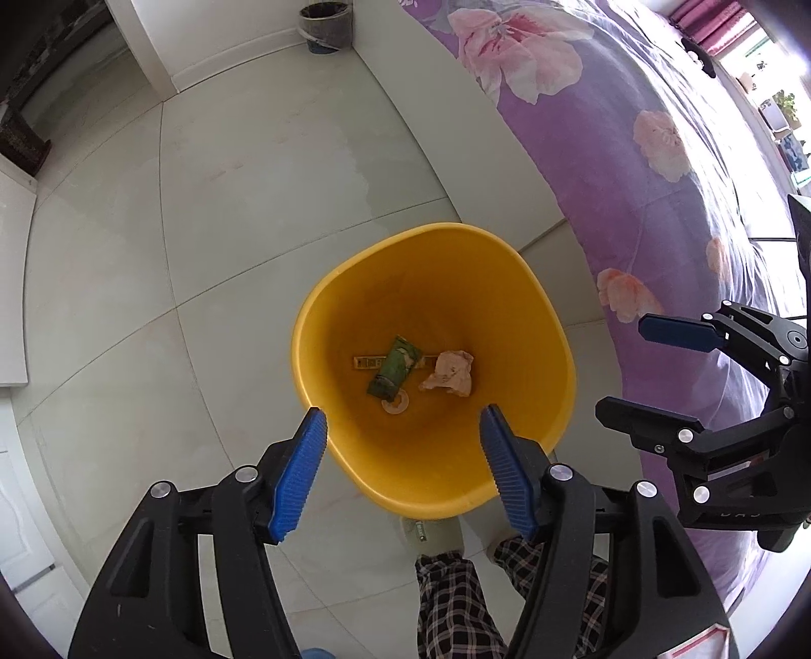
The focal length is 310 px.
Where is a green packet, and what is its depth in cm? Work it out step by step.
Location: (404, 355)
Edges: (379, 397), (410, 344)
Apparent size = √((410 − 379)² + (397 − 344)²) = 61 px
True size ≈ 8.7 cm
Depth = focal length × true size / apparent size = 310 × 8.7 / 61 = 44.2 cm
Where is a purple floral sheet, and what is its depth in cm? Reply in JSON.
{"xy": [646, 220], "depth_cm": 20.3}
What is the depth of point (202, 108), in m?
0.590
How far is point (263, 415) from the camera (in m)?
0.554
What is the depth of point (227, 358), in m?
0.554
